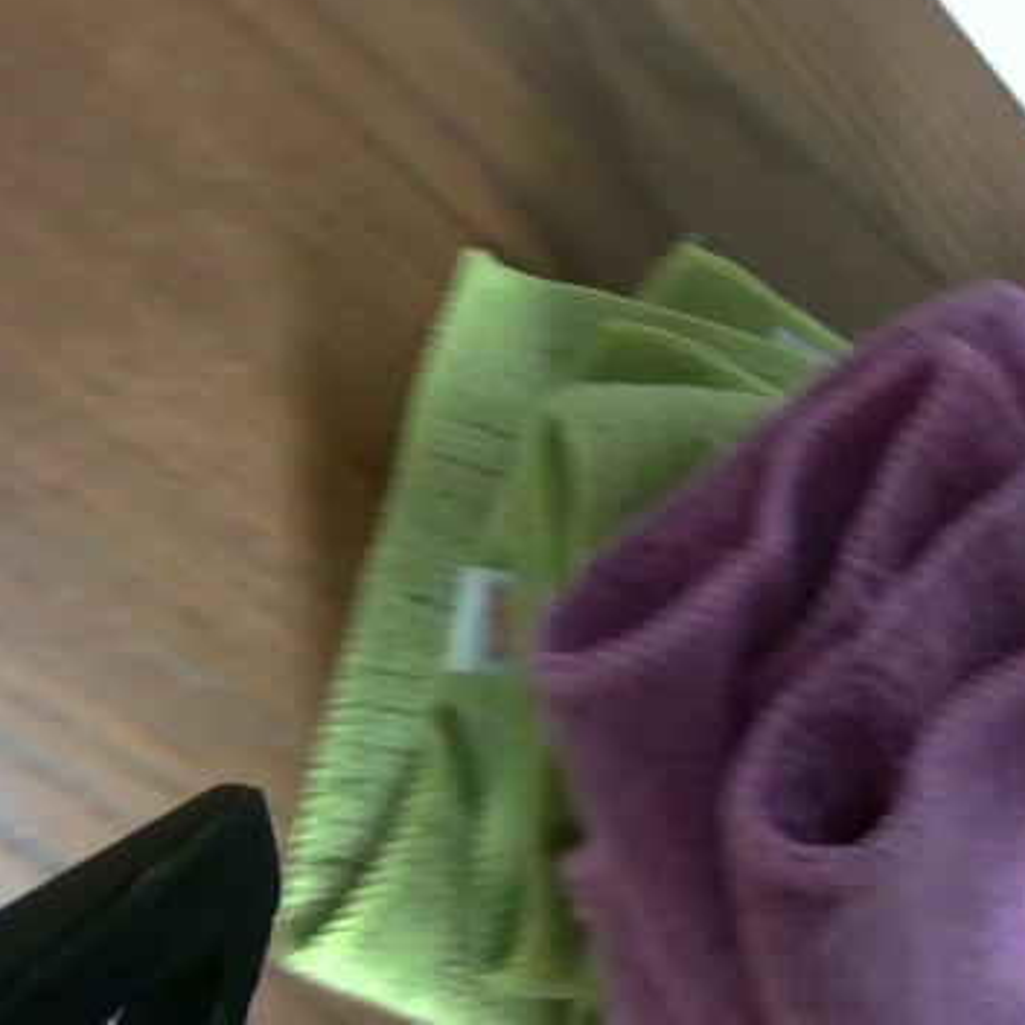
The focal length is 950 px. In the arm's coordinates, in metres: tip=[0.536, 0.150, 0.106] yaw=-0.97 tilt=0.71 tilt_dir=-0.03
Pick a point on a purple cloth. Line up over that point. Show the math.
Purple cloth: pixel (1008, 589)
Where the gripper would land: (419, 722)
Offset right in the image ≈ 0.064 m
Offset up in the image ≈ 0.026 m
Image right, in the arm's axes = (cos(yaw), sin(yaw)) = (cos(-0.97), sin(-0.97)) = (0.565, -0.825)
Image up, in the arm's axes = (-sin(yaw), cos(yaw)) = (0.825, 0.565)
Move = offset right * image right + offset up * image up = 0.064 * (0.565, -0.825) + 0.026 * (0.825, 0.565) = (0.058, -0.038) m
New position = tip + move = (0.536, 0.150) + (0.058, -0.038) = (0.594, 0.112) m
Length of the move = sqrt(0.058^2 + (-0.038)^2) = 0.069 m
Lined up before the move (within 0.02 m)? 0.069 >= 0.02, so no
